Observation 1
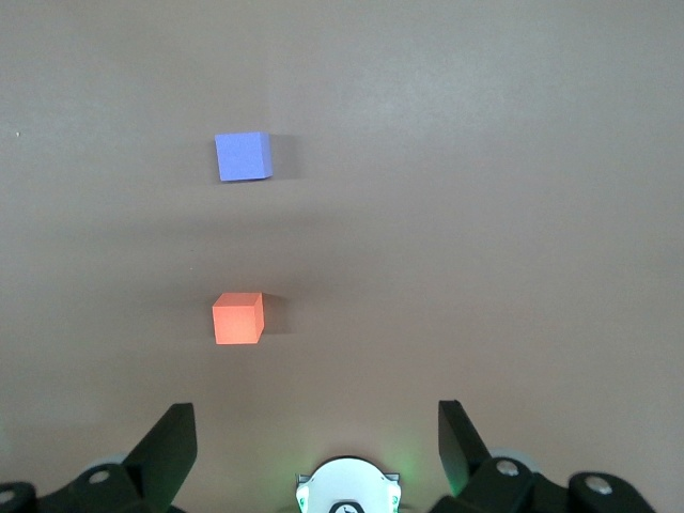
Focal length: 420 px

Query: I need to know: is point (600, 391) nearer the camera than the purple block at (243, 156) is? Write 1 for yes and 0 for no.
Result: 0
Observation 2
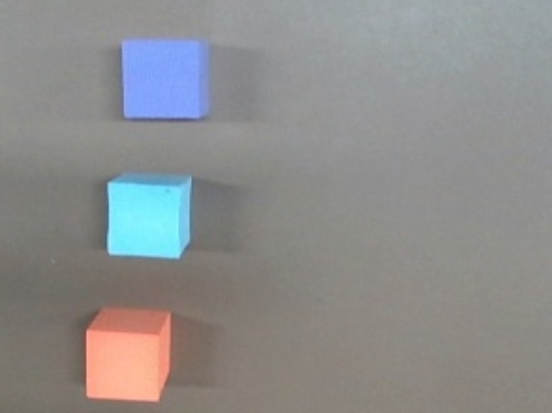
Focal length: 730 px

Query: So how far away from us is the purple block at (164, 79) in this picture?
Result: Around 56.6 cm.
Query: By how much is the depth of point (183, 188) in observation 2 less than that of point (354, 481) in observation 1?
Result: 9.9 cm.
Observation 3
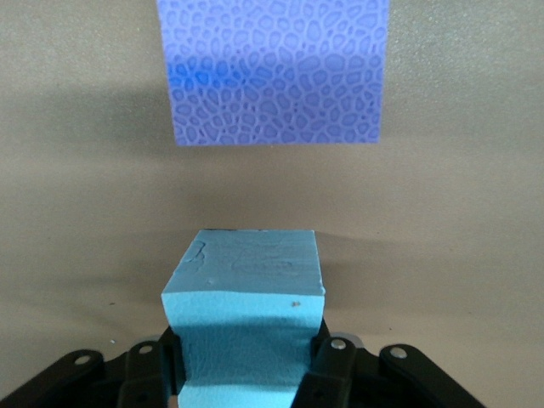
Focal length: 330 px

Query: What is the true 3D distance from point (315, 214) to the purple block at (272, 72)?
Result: Around 6.8 cm.
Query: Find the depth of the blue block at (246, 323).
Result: Around 12.3 cm.
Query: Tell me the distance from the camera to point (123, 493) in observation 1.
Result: Around 9.7 cm.
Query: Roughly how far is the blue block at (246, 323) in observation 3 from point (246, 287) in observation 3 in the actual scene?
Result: Around 1.4 cm.
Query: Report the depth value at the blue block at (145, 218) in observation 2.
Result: Around 58.5 cm.
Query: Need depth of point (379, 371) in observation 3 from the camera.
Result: Around 10.9 cm.
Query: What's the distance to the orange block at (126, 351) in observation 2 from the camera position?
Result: Around 61.3 cm.
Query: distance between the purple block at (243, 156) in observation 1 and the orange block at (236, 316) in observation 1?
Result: Around 23.0 cm.
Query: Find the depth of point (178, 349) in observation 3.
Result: Around 13.2 cm.
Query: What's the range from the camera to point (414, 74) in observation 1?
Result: Around 56.6 cm.
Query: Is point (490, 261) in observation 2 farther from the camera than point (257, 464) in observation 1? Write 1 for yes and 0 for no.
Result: 0
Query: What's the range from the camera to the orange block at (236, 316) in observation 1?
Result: Around 60.7 cm.
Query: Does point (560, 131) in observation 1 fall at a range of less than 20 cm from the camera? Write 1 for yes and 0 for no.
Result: 0
